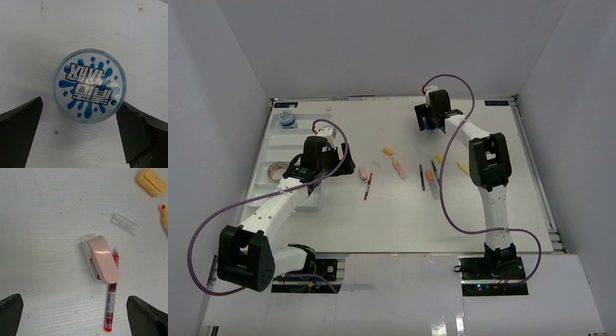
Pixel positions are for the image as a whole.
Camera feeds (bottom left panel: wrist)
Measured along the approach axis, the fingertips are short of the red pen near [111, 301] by 6.8 cm.
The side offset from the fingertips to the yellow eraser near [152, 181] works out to 10.7 cm to the right.
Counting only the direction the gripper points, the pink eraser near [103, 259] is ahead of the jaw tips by 8.8 cm.
